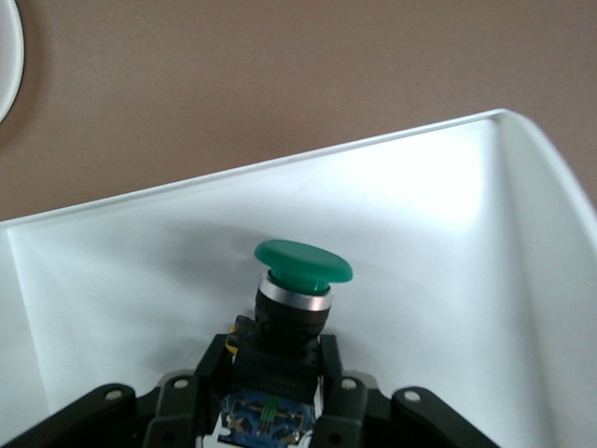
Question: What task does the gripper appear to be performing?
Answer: Holding a push button over a bin

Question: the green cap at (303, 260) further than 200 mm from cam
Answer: No.

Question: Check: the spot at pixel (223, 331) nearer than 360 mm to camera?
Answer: Yes.

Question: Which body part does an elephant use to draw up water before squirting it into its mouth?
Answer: Its trunk

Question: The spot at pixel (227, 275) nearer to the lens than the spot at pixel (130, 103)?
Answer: Yes.

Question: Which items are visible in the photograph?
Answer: Green push button, black gripper, white bin, brown surface, part of a white rounded object

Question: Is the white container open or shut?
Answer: Open

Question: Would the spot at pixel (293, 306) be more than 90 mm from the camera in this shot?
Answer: Yes.

